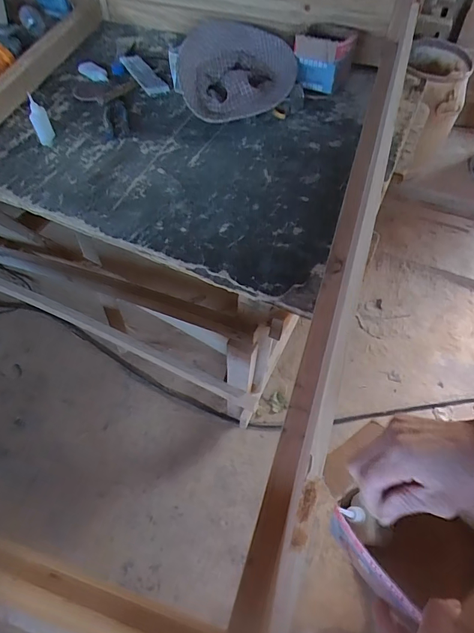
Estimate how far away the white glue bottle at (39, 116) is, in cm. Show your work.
Endpoints: (28, 93), (50, 146)
Actual size ≈ 12.4 cm
Size in pixels = √((50 - 28)² + (146 - 93)²) = 57 px
Focal length ≈ 400 px
Distance = focal length · actual size / size in pixels = 400 · 12.4 / 57 = 87.0 cm
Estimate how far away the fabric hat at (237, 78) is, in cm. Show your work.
Endpoints: (176, 69), (298, 69)
Actual size ≈ 28.8 cm
Size in pixels = 298 - 176 = 122 px
Distance = focal length · actual size / size in pixels = 400 · 28.8 / 122 = 94.4 cm
